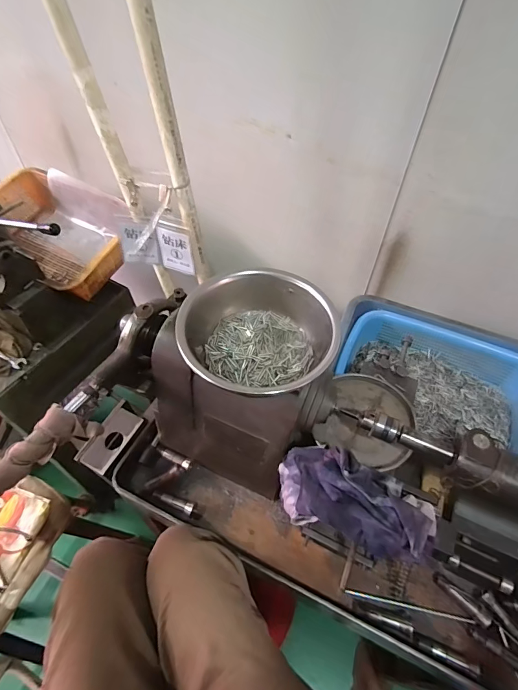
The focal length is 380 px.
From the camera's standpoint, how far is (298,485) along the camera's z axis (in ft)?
1.474

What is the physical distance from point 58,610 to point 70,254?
80.6 cm

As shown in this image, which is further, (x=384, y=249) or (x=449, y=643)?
(x=384, y=249)

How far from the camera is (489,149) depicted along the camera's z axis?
58.6 centimetres

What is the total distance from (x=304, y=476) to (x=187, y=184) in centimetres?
43.1

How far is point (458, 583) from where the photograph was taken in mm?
580

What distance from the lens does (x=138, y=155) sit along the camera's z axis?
965 millimetres

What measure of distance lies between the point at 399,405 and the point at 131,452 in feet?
1.498

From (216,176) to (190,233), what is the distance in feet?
0.955

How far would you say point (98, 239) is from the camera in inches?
39.03

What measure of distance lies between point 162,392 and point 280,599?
589 mm

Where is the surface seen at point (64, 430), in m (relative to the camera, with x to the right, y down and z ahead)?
(-0.244, 0.107, 0.472)

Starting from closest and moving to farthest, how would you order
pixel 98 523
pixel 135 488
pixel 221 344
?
1. pixel 221 344
2. pixel 135 488
3. pixel 98 523

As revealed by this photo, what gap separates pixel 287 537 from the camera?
1.970 ft

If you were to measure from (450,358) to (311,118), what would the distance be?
52.3 cm

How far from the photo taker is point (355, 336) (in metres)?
0.705

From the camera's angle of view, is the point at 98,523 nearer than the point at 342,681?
No

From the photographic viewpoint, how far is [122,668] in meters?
0.396

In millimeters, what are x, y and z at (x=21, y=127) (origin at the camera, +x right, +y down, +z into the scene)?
(-716, -656, 1135)

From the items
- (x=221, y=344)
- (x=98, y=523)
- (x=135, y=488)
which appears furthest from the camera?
(x=98, y=523)

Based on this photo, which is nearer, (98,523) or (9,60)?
(9,60)

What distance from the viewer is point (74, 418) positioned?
47.6cm

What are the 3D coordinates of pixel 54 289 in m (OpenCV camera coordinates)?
(-0.424, -0.115, 0.781)
